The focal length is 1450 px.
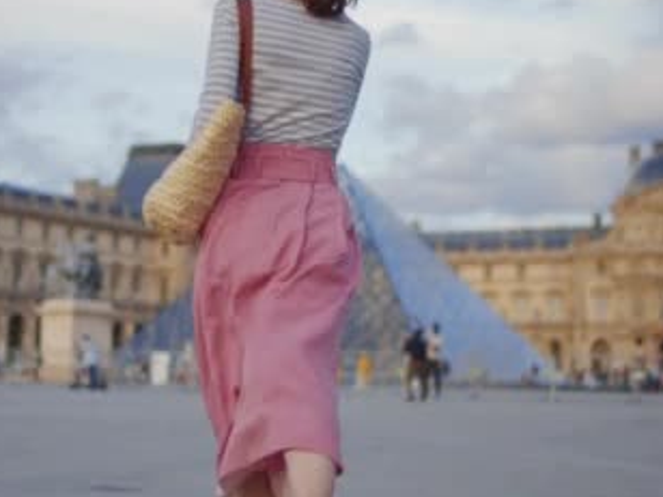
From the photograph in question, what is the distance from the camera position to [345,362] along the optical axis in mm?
37877

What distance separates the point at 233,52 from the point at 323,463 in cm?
93

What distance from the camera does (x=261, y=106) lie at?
3276mm

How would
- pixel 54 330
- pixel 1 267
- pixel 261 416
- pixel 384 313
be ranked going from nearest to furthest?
pixel 261 416 < pixel 54 330 < pixel 384 313 < pixel 1 267

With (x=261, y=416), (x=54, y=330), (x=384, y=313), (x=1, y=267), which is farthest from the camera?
(x=1, y=267)

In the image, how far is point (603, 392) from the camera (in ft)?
142

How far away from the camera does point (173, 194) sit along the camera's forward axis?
3140mm

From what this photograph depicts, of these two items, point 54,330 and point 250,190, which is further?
point 54,330

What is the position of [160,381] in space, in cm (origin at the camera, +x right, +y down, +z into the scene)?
(-426, 332, 3597)

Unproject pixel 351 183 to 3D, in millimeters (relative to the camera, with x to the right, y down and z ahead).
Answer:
(583, -1853, 41577)

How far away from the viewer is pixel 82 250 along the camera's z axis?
31.4 meters

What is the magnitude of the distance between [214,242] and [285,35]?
1.64ft

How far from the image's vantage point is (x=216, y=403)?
10.7ft

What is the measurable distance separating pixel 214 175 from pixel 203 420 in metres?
10.6

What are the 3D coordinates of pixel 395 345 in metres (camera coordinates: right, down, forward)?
(1.64, 2.51, 37.68)

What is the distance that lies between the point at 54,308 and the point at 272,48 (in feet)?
94.3

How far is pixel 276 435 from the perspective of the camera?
117 inches

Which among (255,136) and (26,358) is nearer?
(255,136)

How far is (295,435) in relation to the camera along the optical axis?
2973 millimetres

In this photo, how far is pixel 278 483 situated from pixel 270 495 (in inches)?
5.5

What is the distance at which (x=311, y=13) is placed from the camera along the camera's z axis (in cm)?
333

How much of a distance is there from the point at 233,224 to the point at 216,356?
0.30 meters

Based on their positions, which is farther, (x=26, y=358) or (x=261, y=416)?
(x=26, y=358)
